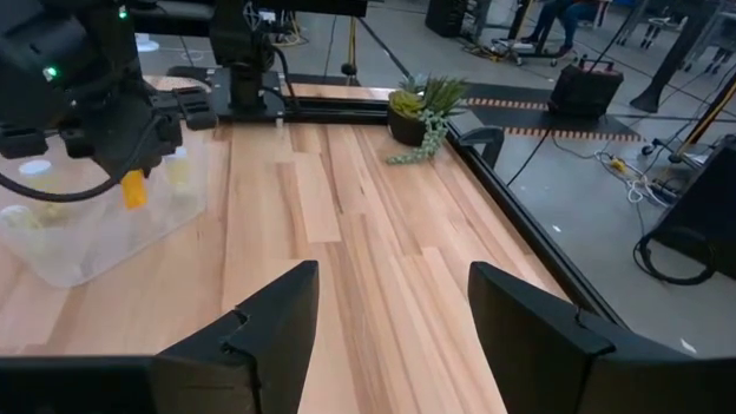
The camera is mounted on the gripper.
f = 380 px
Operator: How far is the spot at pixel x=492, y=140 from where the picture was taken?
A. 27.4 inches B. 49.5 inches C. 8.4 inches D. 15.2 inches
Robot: A. 27.4 inches
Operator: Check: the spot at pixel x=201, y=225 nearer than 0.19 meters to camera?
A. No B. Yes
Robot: A. No
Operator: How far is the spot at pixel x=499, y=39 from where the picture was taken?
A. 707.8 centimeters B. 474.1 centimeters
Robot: B. 474.1 centimeters
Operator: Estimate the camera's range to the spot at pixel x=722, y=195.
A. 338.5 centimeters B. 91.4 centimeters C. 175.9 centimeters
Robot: C. 175.9 centimeters
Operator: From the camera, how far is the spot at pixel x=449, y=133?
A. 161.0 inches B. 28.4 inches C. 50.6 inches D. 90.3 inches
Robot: B. 28.4 inches
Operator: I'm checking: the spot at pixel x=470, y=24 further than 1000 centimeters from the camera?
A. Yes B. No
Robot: B. No
